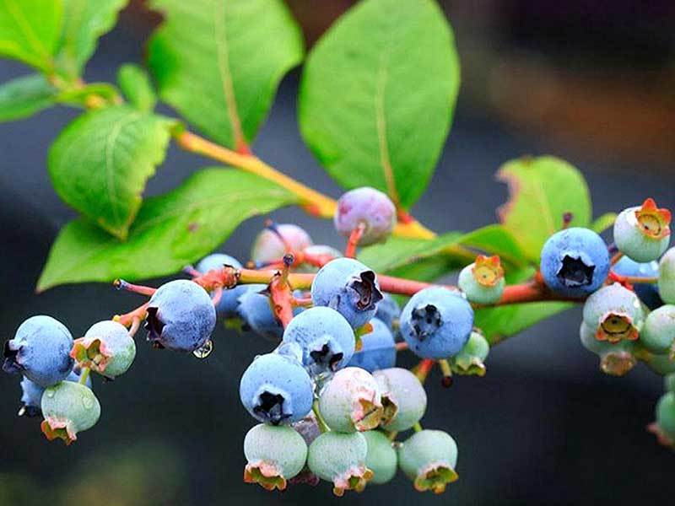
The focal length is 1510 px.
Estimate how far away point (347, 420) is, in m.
0.256
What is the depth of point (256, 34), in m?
0.413
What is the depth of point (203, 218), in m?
0.361
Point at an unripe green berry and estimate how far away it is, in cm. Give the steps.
Location: (429, 460)
Opposite edges: (420, 431), (440, 492)
Size in pixels = √((440 − 420)² + (492 − 431)²) = 64 px
Real size ≈ 1.3 cm
Distance = focal length × real size / size in pixels = 1510 × 1.3 / 64 = 30.7 cm
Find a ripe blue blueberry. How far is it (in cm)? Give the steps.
Location: (180, 316)
Opposite edges: (166, 347), (195, 282)
Size in pixels = √((195 − 166)² + (347 − 282)²) = 71 px
Real size ≈ 1.2 cm
Distance = focal length × real size / size in pixels = 1510 × 1.2 / 71 = 25.5 cm
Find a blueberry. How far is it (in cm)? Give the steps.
Location: (575, 261)
Opposite edges: (551, 289), (598, 235)
Size in pixels = √((598 − 551)² + (289 − 235)²) = 72 px
Real size ≈ 1.4 cm
Distance = focal length × real size / size in pixels = 1510 × 1.4 / 72 = 29.4 cm
